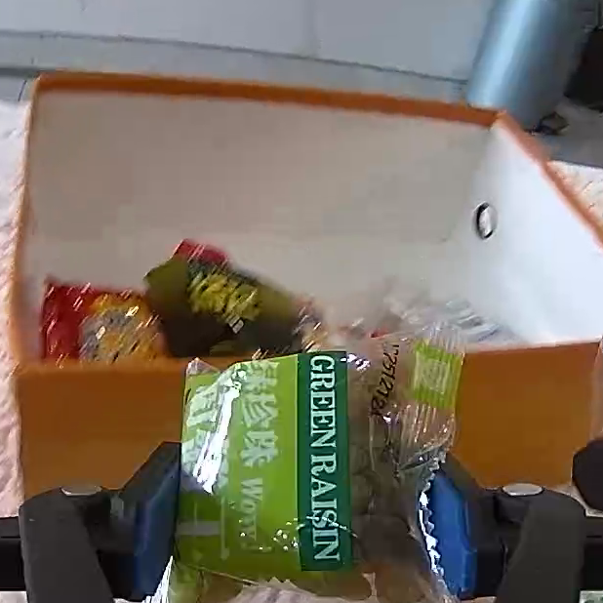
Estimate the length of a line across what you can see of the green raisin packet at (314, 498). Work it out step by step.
Actual size ≈ 4.5 cm
Edges: (312, 593), (318, 350)
Size in the image = √((318 - 312)² + (593 - 350)²) = 243 px
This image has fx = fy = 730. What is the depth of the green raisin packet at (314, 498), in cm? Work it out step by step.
Distance = focal length · actual size / size in the image = 730 · 4.5 / 243 = 13.5 cm
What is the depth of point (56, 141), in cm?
38.0
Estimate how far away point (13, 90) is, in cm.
136.0
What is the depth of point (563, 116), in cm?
187.1
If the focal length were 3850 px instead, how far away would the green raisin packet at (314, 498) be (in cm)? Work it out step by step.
Distance = focal length · actual size / size in the image = 3850 · 4.5 / 243 = 71.3 cm
